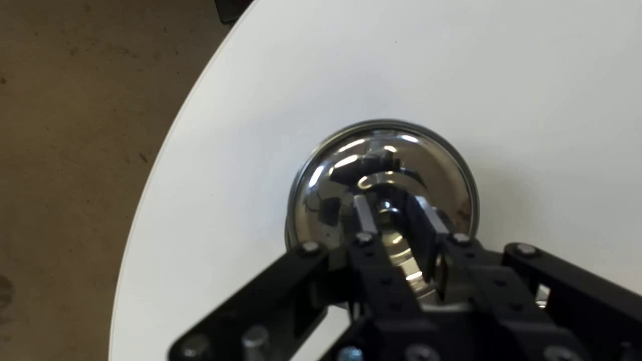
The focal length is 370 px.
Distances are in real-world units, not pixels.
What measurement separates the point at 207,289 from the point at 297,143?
122mm

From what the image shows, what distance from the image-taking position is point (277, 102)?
9.25 inches

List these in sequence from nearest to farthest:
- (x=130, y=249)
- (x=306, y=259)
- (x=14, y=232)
1. (x=306, y=259)
2. (x=130, y=249)
3. (x=14, y=232)

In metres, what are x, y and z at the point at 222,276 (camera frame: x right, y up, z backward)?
(-0.070, -0.067, -0.258)

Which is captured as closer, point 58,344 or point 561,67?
point 561,67

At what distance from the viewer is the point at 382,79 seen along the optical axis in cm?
23.3

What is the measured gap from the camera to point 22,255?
1036mm

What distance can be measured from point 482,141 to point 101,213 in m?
1.054

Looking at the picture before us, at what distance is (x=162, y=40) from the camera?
3.037 ft

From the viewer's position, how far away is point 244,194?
0.247 m

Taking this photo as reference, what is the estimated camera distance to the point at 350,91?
0.769 feet

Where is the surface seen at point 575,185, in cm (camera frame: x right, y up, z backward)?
(17.1, -0.3, -24.9)

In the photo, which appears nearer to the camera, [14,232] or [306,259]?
[306,259]

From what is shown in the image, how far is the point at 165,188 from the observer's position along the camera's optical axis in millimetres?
245

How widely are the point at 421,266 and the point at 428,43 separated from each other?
0.491 feet

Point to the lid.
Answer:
(396, 168)

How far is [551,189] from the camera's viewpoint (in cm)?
24.9

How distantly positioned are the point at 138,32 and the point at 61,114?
29.5 cm
